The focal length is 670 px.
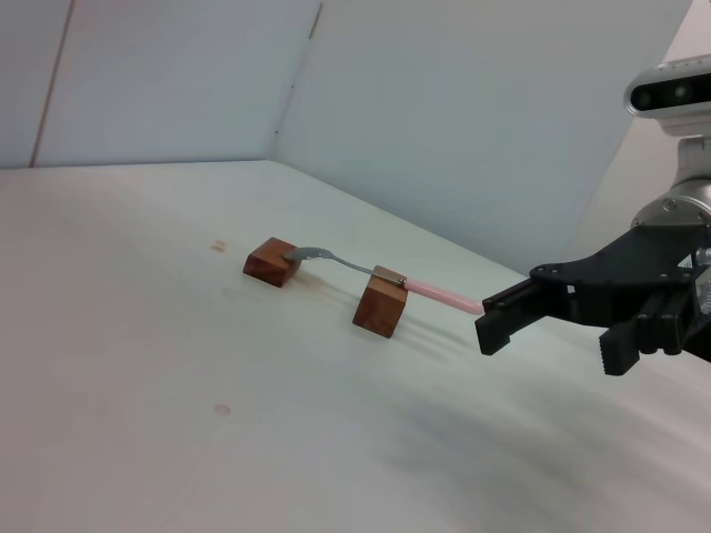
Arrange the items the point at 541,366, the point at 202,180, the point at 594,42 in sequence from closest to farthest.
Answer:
the point at 541,366 → the point at 202,180 → the point at 594,42

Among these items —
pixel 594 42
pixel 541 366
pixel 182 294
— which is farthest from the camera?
pixel 594 42

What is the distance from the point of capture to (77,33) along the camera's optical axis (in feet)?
1.70

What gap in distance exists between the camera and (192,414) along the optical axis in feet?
1.05

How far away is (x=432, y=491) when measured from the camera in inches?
13.14

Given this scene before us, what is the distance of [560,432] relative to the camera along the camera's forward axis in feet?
1.48

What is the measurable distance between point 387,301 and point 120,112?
30.9 centimetres

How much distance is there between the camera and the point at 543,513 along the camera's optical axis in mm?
351

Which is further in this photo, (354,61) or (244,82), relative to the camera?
(354,61)

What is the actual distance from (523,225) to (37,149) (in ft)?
1.86

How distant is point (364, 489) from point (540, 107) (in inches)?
24.68

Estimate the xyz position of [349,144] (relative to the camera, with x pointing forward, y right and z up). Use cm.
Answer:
(90.0, 0.2, 16.6)

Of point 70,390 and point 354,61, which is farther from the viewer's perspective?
point 354,61

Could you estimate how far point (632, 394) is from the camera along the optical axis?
0.57m

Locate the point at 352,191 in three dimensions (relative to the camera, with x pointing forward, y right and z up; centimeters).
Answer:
(91.4, 0.6, 10.6)

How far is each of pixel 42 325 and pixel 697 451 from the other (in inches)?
17.84

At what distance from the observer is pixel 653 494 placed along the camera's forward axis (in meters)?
0.41

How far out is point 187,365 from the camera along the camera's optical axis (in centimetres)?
35.9

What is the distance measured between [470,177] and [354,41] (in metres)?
0.23

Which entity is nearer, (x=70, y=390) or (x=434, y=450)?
(x=70, y=390)

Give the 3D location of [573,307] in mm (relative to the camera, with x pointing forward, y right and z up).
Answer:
(325, 108, -18)

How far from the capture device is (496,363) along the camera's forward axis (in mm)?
525

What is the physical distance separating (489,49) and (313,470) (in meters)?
0.65
